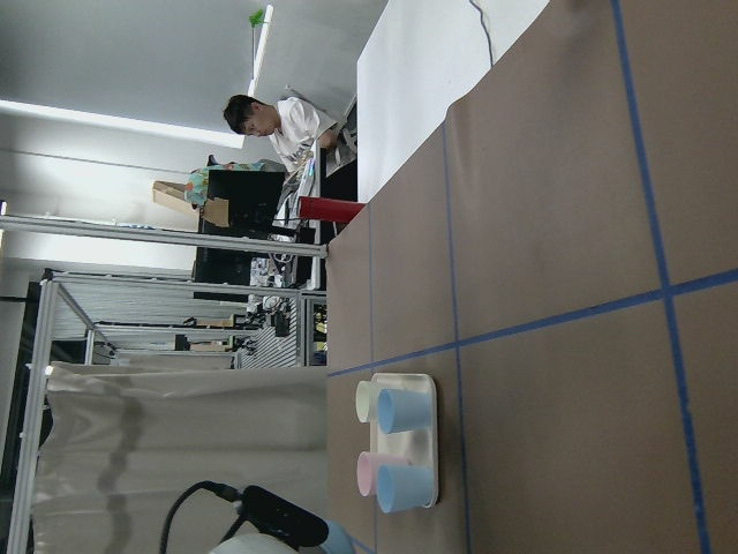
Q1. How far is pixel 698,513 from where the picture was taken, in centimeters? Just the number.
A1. 44.3

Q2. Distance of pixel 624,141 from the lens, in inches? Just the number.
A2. 21.6

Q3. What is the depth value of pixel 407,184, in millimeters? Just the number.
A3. 1089

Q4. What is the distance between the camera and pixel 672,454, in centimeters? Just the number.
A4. 47.1

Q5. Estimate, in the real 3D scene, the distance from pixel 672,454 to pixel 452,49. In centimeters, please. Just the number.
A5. 96.4

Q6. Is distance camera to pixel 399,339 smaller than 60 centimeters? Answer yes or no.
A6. no

